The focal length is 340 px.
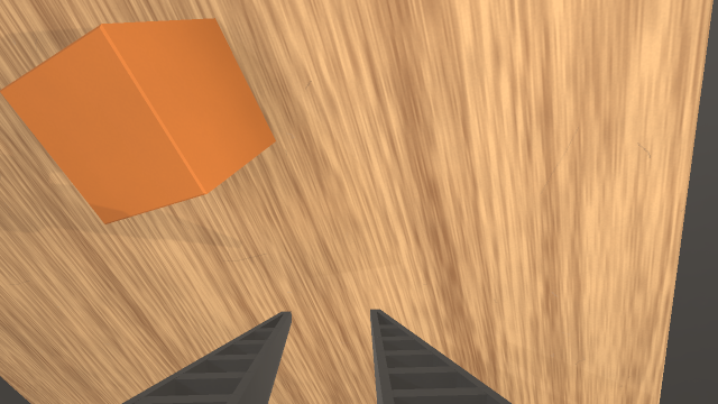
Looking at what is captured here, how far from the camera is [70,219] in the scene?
0.692ft

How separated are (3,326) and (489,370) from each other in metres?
0.413

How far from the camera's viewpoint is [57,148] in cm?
11.2

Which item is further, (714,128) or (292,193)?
(714,128)

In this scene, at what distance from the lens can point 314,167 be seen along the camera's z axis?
0.152m

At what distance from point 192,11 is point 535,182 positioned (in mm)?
148

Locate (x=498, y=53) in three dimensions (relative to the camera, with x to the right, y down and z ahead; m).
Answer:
(0.047, -0.050, 0.114)

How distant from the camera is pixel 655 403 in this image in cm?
17.3

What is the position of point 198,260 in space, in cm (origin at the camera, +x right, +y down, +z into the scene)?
(-9.6, 3.5, 20.2)

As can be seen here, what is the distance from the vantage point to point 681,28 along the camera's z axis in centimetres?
10.0

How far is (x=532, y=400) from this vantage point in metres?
0.193

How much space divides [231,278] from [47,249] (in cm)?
14.1

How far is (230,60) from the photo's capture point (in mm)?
132

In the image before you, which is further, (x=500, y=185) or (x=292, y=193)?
(x=292, y=193)

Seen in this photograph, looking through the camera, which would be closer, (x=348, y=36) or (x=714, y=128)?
(x=348, y=36)

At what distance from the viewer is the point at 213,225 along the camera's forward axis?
0.184 meters

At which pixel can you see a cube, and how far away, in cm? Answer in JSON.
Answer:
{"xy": [143, 113], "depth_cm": 9.7}

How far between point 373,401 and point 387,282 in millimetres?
109
